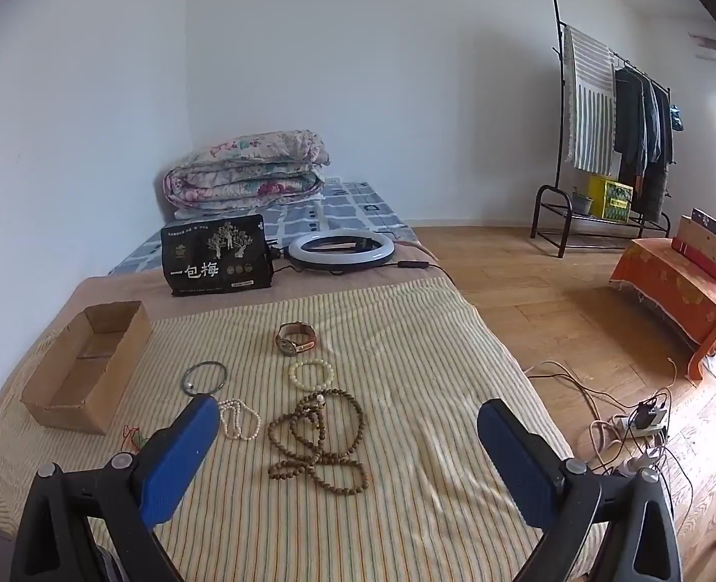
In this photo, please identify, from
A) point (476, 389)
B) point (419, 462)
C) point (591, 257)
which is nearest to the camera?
point (419, 462)

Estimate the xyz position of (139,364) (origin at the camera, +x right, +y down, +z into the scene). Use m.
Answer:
(-0.358, 0.117, 0.410)

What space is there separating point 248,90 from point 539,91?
1.891 metres

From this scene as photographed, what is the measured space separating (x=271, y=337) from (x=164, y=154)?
130.8 cm

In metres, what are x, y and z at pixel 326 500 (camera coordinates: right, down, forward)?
(-0.029, 0.202, 0.251)

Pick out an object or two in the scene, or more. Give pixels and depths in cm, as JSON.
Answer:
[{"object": "watch", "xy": [295, 339], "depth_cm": 47.3}, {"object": "striped bed sheet", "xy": [420, 338], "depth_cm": 46.9}]

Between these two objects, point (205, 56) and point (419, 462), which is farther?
point (205, 56)

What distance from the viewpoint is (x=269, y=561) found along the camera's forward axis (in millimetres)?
189

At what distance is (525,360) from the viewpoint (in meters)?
0.880

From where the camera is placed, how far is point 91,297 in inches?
23.69

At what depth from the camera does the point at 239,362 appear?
16.79 inches

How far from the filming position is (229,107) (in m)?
1.448

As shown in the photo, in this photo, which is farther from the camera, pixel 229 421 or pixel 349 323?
pixel 349 323

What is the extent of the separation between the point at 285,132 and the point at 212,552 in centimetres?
139.6

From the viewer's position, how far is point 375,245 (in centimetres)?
77.8

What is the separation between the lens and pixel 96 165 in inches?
27.53

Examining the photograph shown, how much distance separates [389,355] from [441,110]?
175.3 cm

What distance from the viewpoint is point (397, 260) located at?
0.722 m
